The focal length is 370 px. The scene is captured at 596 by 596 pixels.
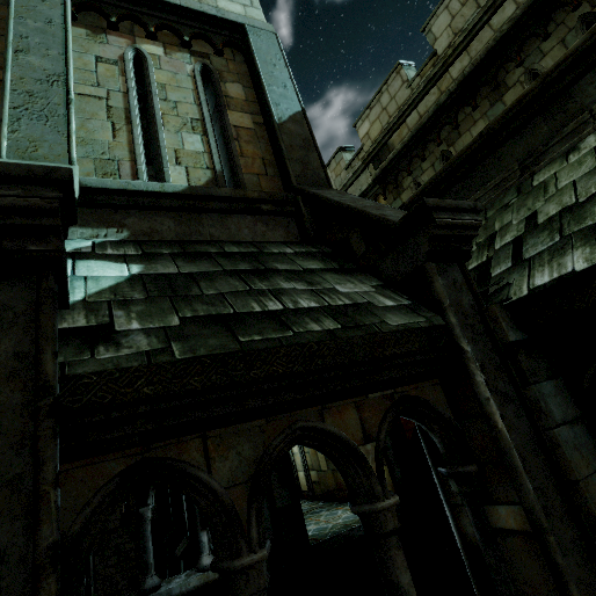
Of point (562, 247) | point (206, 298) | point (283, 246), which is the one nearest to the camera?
point (206, 298)

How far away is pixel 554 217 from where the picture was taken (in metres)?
3.28

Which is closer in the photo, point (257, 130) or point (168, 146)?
point (168, 146)

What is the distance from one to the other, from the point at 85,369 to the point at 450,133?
30.9 feet

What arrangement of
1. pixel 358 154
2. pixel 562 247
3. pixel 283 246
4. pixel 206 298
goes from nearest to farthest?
pixel 206 298, pixel 562 247, pixel 283 246, pixel 358 154

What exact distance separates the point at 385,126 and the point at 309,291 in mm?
8807

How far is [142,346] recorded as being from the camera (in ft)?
6.76

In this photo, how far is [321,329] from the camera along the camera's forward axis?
2607 mm

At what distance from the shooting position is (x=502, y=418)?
113 inches

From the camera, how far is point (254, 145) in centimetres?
522

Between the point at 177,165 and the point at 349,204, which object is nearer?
the point at 349,204

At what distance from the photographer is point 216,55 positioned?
5683 mm

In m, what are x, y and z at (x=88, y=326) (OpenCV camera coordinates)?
(-1.25, 0.16, 2.15)

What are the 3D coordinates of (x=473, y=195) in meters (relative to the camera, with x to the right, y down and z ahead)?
(2.30, -1.37, 4.97)

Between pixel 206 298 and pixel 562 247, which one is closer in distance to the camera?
pixel 206 298

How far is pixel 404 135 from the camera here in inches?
383

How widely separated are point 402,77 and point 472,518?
10084 millimetres

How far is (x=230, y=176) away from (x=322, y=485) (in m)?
11.1

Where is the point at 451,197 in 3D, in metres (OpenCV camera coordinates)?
(2.13, -1.42, 5.26)

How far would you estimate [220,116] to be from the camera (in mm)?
5162

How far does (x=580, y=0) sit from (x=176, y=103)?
715 cm

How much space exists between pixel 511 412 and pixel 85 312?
3.11m

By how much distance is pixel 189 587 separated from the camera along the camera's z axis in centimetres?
629
